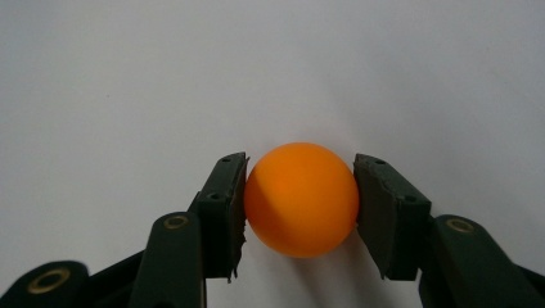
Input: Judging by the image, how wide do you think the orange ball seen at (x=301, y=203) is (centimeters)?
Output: 3.4
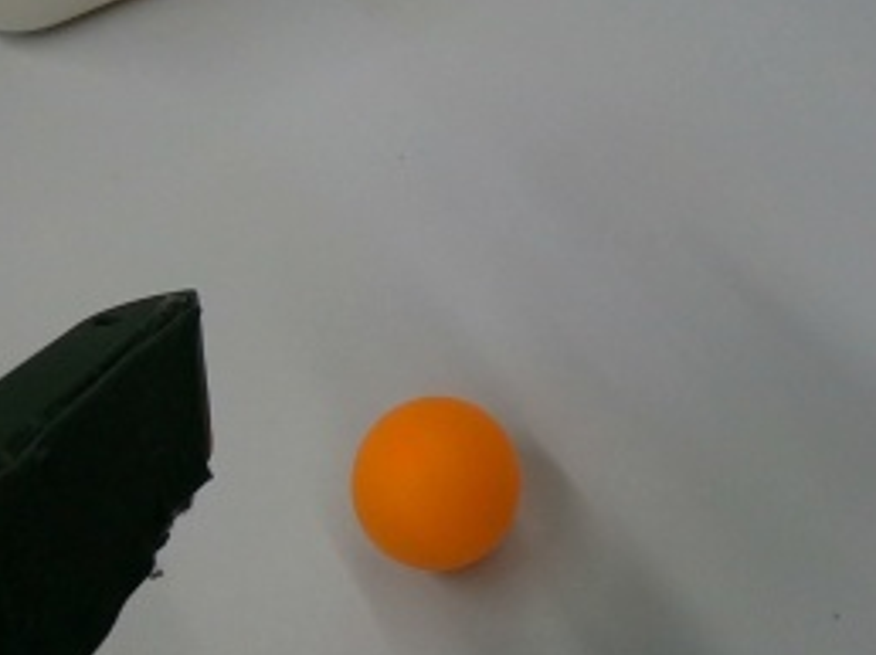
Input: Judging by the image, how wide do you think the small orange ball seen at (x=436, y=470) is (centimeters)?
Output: 3.8
